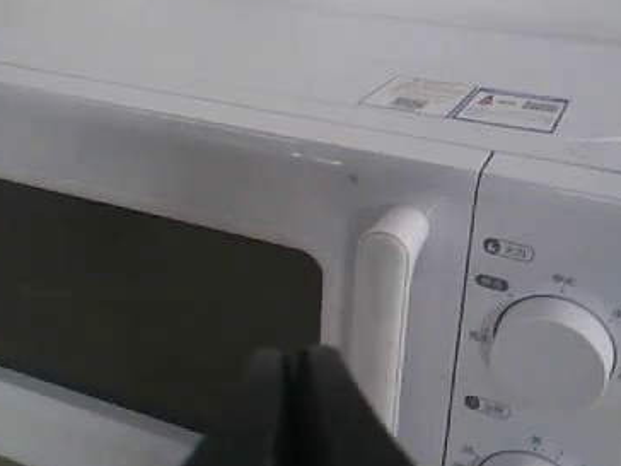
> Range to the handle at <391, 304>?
330mm
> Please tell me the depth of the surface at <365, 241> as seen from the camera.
322mm
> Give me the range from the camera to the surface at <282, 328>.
391mm
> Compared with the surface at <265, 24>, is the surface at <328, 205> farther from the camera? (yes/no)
No
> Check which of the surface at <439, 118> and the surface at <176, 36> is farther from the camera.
The surface at <176, 36>
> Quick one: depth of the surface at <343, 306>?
367mm
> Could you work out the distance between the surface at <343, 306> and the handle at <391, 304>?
41mm
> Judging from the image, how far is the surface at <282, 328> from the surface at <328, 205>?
71mm
